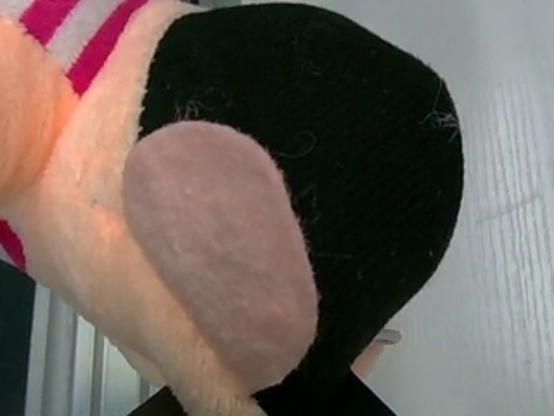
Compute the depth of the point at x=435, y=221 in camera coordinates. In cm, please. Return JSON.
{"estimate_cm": 9.9}
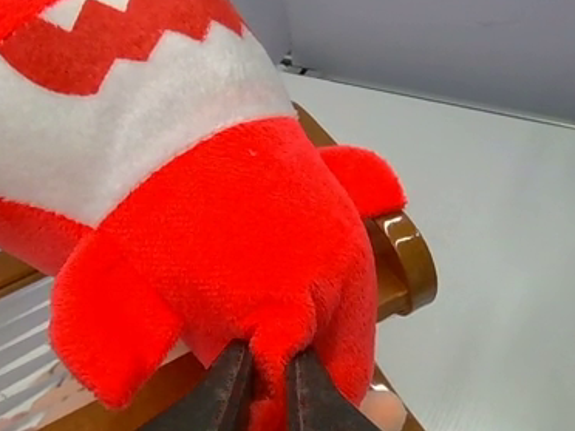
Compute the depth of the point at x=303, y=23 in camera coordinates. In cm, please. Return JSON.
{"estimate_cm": 81.1}
